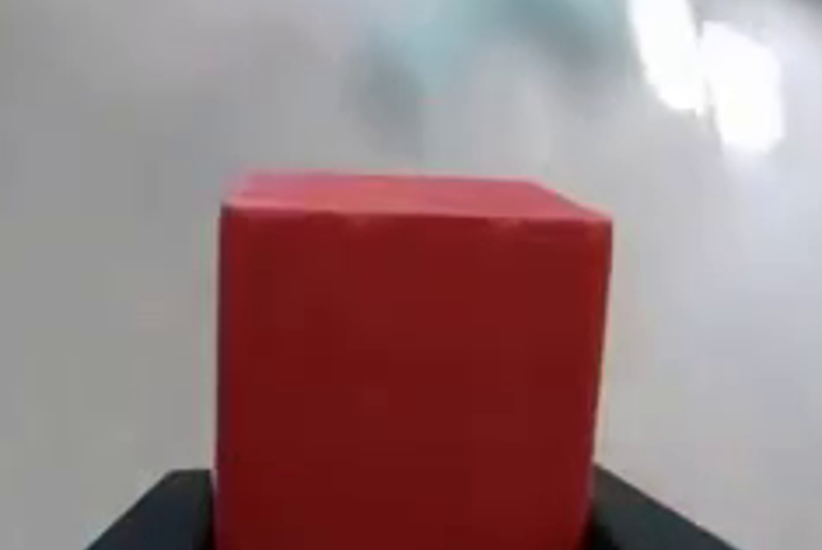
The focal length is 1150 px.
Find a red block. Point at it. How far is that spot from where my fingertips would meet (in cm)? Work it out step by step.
Where the fingertips would meet: pixel (406, 529), depth ~ 10.9 cm
Red block: pixel (411, 285), depth ~ 8.5 cm
Ahead = object depth - fingertip depth = 8.5 - 10.9 = -2.4 cm
Right of the fingertips ~ -0.2 cm
Down from the fingertips ~ -2.2 cm
Straight-line distance = sqrt(ahead**2 + right**2 + down**2) = sqrt((-2.4)**2 + (-0.2)**2 + (-2.2)**2) = 3.3 cm
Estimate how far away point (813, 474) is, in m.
0.336
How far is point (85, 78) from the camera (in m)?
0.471
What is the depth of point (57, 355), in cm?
38.4
